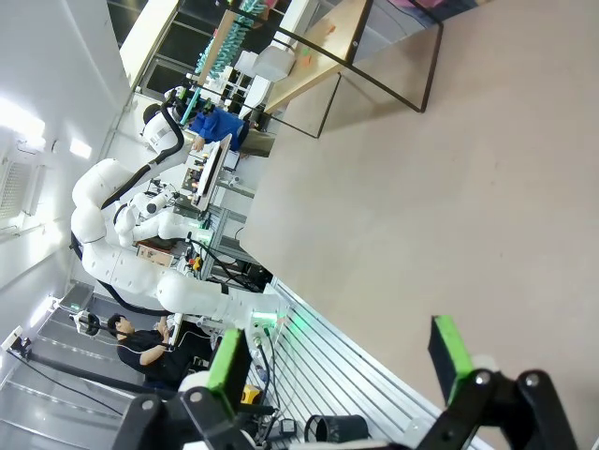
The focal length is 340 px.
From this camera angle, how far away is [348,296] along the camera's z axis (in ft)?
1.769

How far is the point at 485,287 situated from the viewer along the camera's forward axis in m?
0.322

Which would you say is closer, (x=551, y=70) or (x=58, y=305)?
(x=551, y=70)

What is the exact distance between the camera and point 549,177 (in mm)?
277

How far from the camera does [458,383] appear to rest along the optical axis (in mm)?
89

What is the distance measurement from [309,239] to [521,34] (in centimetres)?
55.9

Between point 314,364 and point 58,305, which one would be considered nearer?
point 314,364

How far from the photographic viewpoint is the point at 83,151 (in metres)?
3.870

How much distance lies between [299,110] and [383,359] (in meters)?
0.834

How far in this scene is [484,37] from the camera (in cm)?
39.6

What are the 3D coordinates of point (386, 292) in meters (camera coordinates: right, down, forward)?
(0.130, 0.081, 0.462)

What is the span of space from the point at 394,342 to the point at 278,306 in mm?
663

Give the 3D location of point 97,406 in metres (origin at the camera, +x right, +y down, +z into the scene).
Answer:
(-2.142, 1.870, 2.970)

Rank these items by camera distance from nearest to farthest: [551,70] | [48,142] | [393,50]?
1. [551,70]
2. [393,50]
3. [48,142]

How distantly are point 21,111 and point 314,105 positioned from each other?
8.298 ft

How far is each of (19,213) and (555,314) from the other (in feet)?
12.459

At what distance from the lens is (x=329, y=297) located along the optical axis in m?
0.586

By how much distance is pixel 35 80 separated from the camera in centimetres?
195.0

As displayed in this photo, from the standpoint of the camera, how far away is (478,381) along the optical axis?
8.3 cm

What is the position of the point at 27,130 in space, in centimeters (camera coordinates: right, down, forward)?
(-229.2, -89.9, 219.5)

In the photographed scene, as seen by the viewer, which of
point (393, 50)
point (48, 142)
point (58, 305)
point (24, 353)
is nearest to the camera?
point (24, 353)

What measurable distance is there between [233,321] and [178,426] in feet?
3.175

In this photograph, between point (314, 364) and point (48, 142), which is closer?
point (314, 364)
